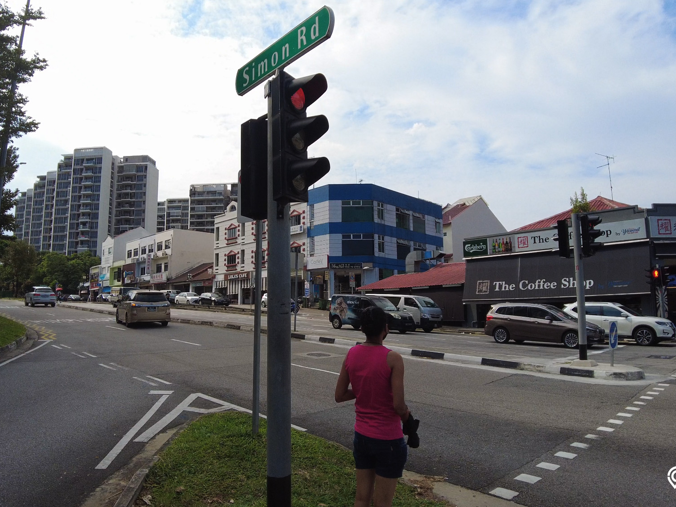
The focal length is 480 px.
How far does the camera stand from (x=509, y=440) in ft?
20.1

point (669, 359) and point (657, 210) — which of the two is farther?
point (657, 210)

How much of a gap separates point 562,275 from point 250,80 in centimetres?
2540

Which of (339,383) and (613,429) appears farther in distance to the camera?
(613,429)

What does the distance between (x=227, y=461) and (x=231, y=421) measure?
1349mm

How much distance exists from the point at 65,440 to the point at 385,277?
1590 inches

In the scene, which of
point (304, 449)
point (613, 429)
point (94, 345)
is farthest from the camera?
point (94, 345)

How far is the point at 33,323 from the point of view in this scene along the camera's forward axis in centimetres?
2449

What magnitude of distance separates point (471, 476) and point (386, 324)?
2450 mm

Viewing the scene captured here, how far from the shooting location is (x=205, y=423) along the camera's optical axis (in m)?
5.97

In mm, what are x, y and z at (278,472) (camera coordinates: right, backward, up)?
(-422, -3368, -1537)

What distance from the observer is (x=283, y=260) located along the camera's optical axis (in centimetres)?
360

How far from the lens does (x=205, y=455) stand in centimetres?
483

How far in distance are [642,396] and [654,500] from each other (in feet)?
16.7

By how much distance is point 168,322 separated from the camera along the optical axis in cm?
2476

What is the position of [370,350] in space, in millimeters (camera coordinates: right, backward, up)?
(226, -3439, -685)

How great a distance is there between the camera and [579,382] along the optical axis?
1026 cm

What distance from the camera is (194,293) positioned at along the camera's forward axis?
179ft

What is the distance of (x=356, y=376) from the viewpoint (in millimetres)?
3436

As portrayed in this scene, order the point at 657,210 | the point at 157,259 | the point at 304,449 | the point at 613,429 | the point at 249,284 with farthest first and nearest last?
1. the point at 157,259
2. the point at 249,284
3. the point at 657,210
4. the point at 613,429
5. the point at 304,449

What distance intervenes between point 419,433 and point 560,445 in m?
1.65

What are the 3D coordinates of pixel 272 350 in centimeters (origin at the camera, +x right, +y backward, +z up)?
(-47, -342, -69)
